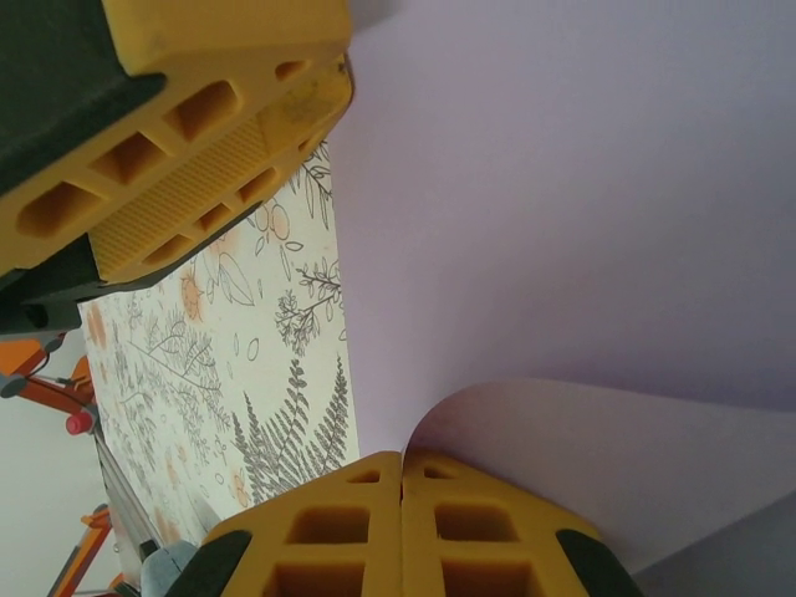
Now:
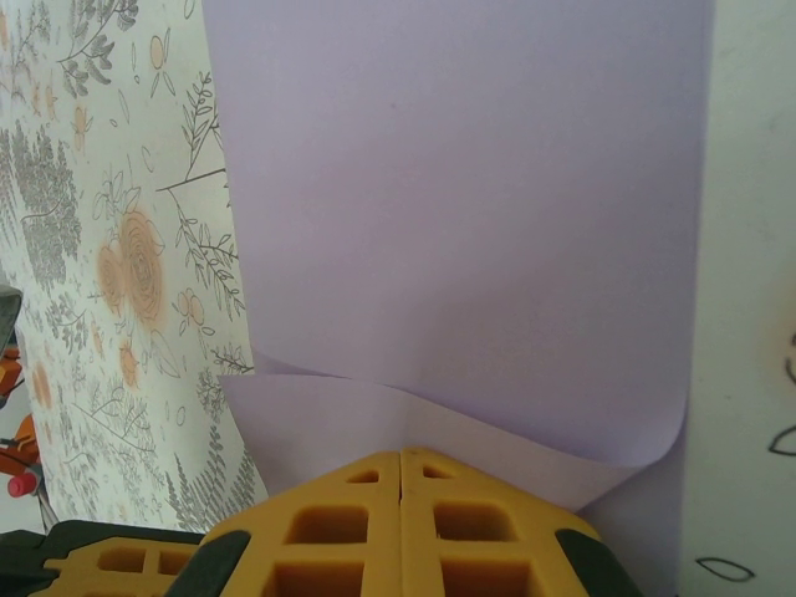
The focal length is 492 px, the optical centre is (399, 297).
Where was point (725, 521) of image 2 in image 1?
out of view
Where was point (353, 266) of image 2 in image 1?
[532, 129]
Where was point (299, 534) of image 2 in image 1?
on the gripper
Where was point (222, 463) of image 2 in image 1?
[303, 402]
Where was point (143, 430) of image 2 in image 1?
[207, 367]
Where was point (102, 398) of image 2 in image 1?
[160, 334]
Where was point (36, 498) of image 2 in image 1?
[92, 436]
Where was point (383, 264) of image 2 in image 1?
[588, 117]
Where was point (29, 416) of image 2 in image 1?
[84, 356]
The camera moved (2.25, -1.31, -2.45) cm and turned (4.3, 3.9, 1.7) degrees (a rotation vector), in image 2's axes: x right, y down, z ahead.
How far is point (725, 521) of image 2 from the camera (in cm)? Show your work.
Match in image 1: out of view, so can't triangulate
Depth: about 5.8 cm
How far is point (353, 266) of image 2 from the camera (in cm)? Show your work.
Match in image 1: (532, 129)
Lens distortion: small
Without the rotation = (532, 129) rotated by (-4.3, -3.9, -1.7) degrees = (490, 168)
Disparity in x = 490 - 353 = 137 px
Pixels from centre = 490 - 399 = 91 px
Depth = (focal length * move right - pixels from centre * move ahead) / disparity = (492 * 2.25 - 91 * (-2.45)) / 137 = (1107 - (-222.95)) / 137 = 1329.95 / 137 = 9.7 cm
